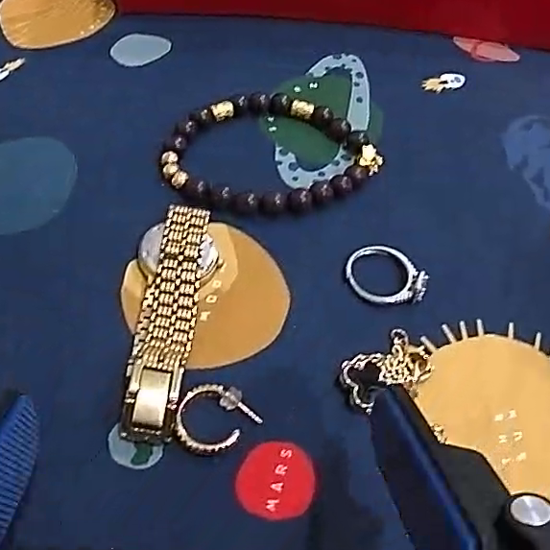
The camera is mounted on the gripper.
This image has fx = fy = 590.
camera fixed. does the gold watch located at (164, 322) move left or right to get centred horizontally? right
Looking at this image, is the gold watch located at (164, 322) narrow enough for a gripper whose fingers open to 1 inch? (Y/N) Y
